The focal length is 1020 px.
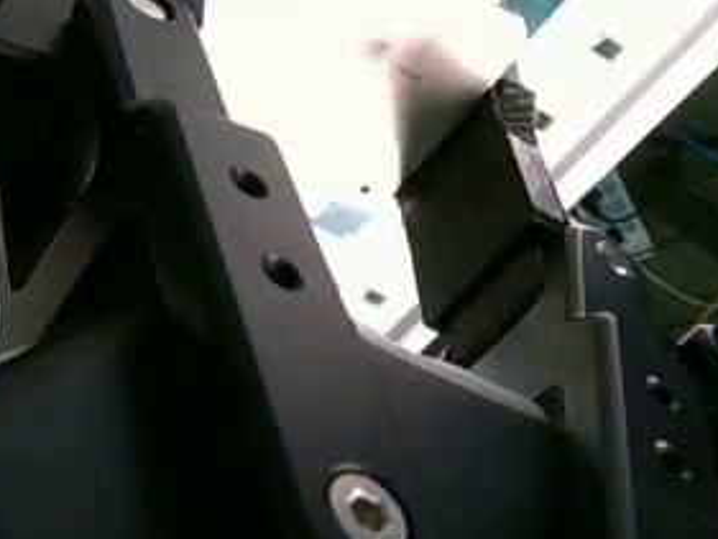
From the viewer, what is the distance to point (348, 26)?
14.6 cm

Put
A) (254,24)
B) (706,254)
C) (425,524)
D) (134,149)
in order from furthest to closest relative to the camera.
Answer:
(706,254) → (254,24) → (134,149) → (425,524)

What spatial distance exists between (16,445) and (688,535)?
0.189 ft

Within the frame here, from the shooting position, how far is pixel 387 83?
15.2 cm

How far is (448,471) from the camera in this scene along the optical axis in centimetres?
9.0

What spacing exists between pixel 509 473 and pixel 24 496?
47 mm

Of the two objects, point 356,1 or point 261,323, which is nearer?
point 261,323

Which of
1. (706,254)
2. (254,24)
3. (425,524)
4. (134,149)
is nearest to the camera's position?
(425,524)

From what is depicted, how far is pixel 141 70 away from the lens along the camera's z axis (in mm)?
101

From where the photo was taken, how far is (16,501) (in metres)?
0.064

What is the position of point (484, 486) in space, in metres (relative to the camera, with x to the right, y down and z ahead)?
(0.011, 0.019, 0.091)

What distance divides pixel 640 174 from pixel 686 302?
296 millimetres

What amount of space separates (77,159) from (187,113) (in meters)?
0.018

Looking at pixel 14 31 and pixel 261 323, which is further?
pixel 14 31

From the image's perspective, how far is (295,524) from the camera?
6.6cm

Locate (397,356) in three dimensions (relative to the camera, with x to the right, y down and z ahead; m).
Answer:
(0.003, 0.008, 0.097)

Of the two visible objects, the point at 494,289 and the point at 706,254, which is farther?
the point at 706,254

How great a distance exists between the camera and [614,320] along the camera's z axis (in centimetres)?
11.5

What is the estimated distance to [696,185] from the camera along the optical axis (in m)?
1.510

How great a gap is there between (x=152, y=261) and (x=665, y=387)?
56 millimetres

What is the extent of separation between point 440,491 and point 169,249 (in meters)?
0.031

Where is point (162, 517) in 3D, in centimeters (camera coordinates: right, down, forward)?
(-1.4, 1.7, 7.0)

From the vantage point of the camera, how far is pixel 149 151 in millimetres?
92
